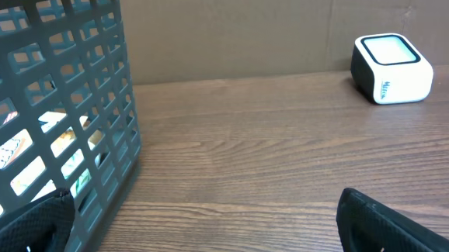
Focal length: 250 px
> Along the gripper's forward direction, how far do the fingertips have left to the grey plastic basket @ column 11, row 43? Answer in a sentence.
Along the tool axis, the grey plastic basket @ column 11, row 43 sits beyond the tool tip by 0.083 meters.
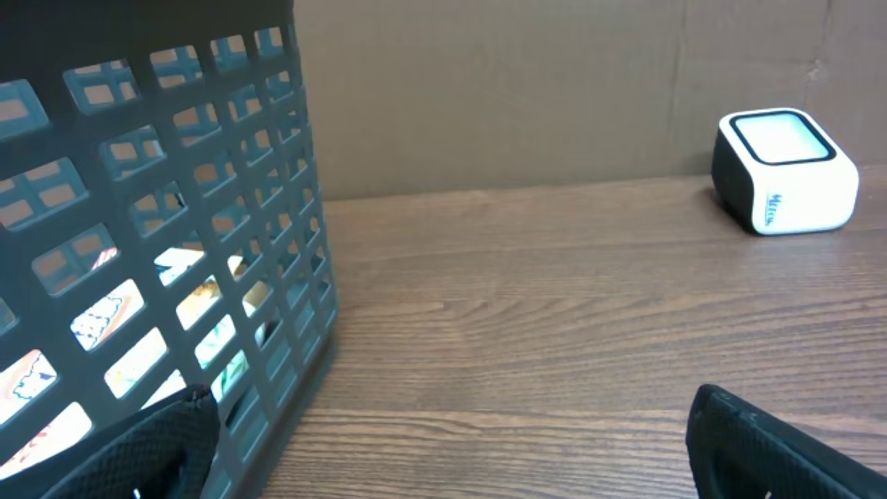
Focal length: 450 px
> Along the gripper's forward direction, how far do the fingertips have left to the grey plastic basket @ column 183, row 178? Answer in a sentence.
Along the tool axis, the grey plastic basket @ column 183, row 178 sits beyond the tool tip by 0.109 meters.
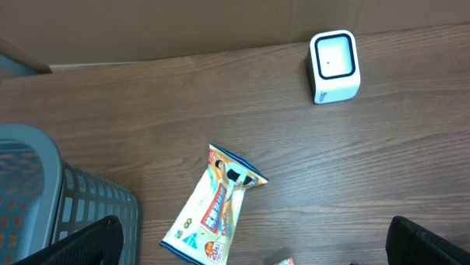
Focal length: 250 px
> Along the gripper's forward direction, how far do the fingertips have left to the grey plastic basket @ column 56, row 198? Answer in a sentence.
Along the tool axis, the grey plastic basket @ column 56, row 198 sits beyond the tool tip by 0.126 meters.
